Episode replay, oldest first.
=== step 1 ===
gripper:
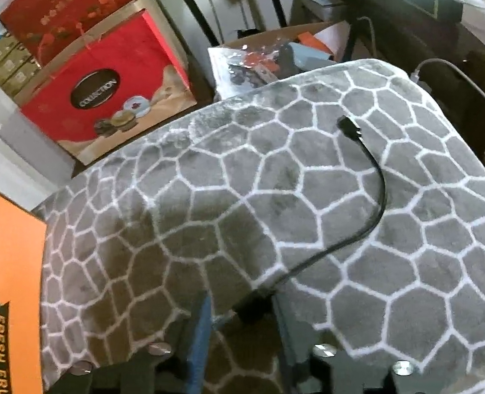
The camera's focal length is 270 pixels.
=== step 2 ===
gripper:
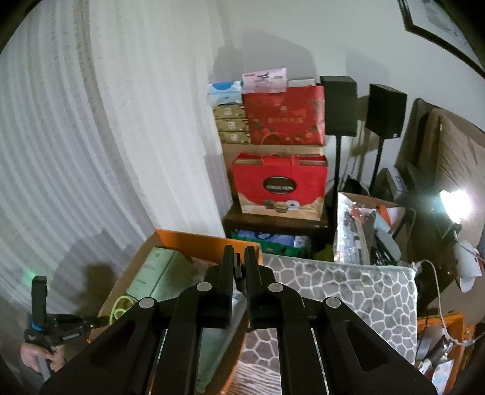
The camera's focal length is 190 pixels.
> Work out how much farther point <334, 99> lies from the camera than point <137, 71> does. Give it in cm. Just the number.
23.3
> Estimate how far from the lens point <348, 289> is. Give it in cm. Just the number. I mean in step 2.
29.5
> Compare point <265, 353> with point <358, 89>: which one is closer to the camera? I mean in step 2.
point <265, 353>
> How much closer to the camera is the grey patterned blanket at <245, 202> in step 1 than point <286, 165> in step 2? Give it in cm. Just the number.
41.9
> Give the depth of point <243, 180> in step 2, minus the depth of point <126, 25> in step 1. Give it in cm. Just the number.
29.7
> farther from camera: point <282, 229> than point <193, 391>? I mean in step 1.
yes
